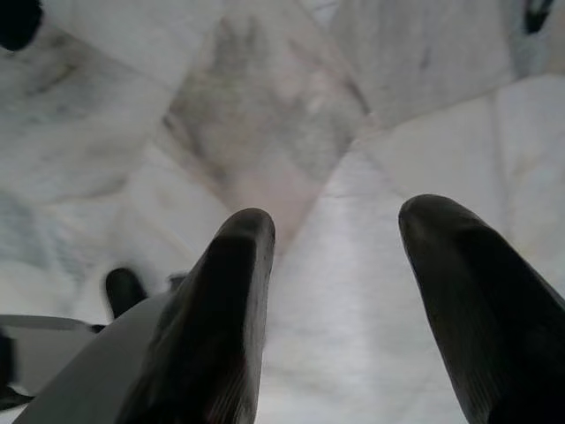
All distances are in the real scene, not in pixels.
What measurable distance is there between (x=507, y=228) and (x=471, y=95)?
23.0 cm

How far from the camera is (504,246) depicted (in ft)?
0.225

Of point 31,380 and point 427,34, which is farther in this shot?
point 427,34

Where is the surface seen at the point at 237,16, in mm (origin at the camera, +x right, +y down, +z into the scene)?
(-80, -328, 605)

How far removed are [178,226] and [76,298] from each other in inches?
9.07

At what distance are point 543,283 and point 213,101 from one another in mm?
610

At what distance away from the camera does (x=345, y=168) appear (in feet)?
1.994

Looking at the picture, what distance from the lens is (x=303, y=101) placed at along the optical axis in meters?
0.608

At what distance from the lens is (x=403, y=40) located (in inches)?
23.40

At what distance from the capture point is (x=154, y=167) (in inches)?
24.56

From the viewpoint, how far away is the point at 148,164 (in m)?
0.624

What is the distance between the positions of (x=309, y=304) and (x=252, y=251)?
0.576 m

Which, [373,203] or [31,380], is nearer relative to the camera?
[31,380]

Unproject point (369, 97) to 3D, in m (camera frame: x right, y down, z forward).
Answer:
(0.144, -0.188, 0.602)

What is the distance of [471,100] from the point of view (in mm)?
592

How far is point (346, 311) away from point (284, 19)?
0.509m

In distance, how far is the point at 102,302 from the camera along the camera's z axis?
63.6cm

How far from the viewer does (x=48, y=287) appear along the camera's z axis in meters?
0.639

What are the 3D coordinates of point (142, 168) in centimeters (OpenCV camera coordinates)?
(-25.0, -7.1, 62.5)

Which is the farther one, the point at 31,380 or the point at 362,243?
the point at 362,243
